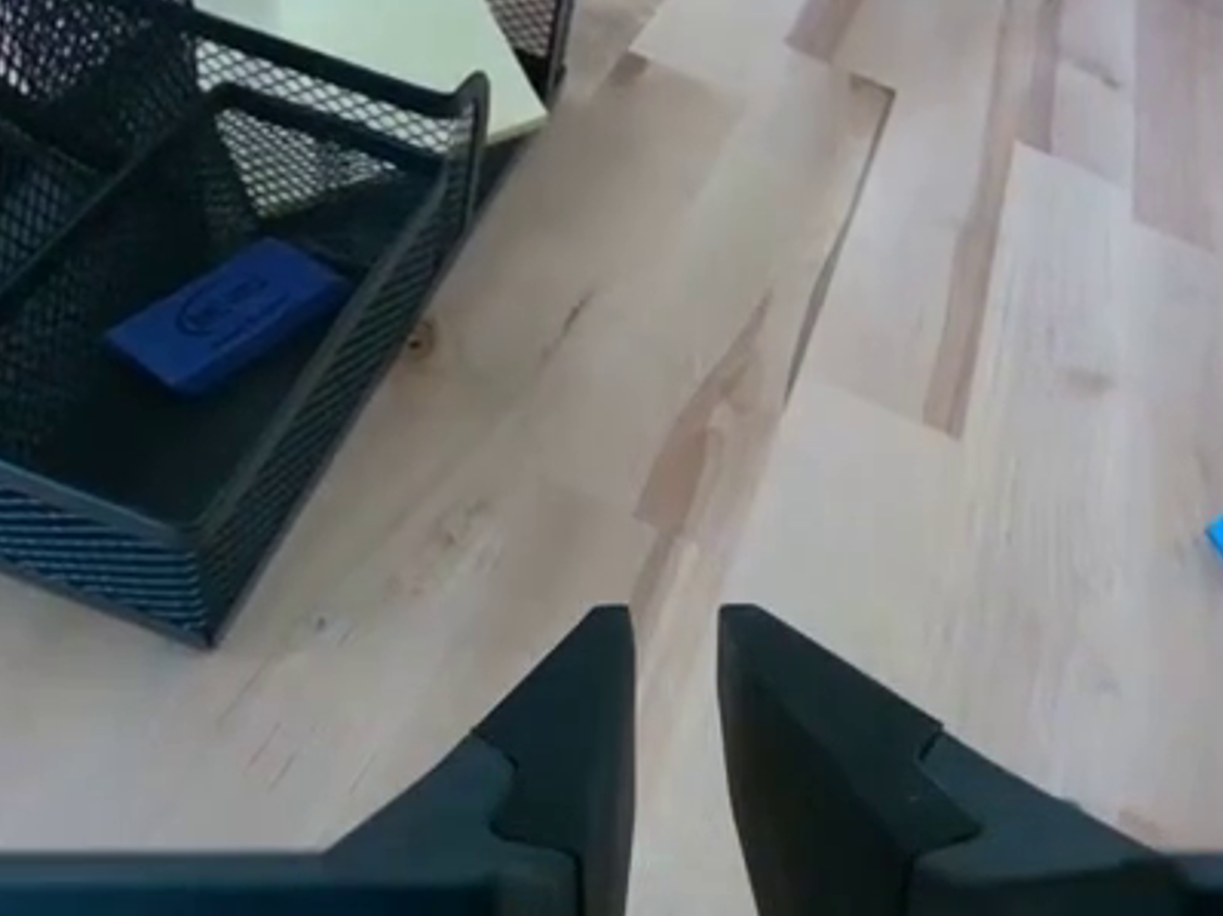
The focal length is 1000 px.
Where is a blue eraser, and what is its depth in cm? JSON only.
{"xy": [228, 314], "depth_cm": 20.9}
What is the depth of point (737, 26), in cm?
35.2
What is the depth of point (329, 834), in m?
0.159
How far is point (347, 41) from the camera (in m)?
0.274
